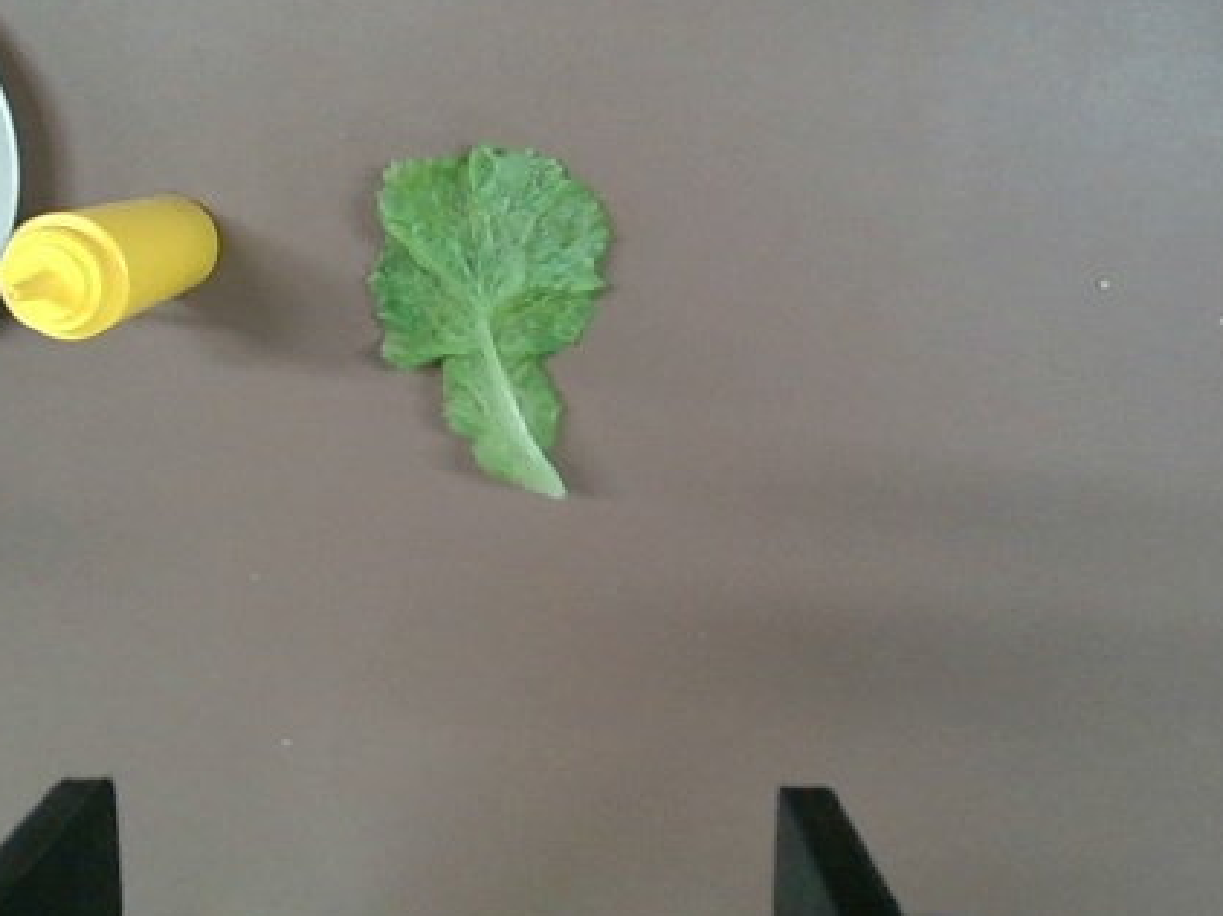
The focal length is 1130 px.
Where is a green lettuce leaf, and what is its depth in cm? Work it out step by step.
Location: (497, 239)
Endpoints: (454, 430), (508, 148)
Size in the image = sqrt((508 - 454)**2 + (430 - 148)**2) = 287 px
Real size ~ 13.8 cm
Depth = focal length * real size / size in the image = 1130 * 13.8 / 287 = 54.3 cm
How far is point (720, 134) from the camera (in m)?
0.54
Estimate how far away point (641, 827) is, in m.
0.62
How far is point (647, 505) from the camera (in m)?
0.58
